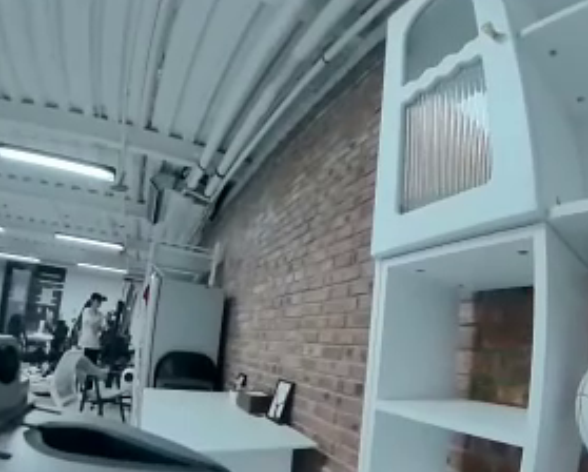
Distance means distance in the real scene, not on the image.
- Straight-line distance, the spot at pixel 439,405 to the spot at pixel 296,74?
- Roughly 1.792 m.
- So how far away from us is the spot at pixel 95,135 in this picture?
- Looks like 2.781 m.
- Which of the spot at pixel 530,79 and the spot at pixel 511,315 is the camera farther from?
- The spot at pixel 511,315.
